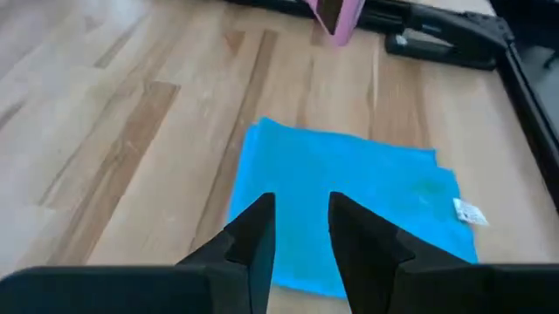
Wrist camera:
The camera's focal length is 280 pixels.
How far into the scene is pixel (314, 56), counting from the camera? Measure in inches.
14.3 in
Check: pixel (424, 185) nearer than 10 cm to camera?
no
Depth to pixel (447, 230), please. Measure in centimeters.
23.4 cm
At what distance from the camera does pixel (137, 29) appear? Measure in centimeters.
35.7 cm
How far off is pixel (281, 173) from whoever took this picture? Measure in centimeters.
25.3 cm
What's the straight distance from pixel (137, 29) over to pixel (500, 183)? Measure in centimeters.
45.1 cm
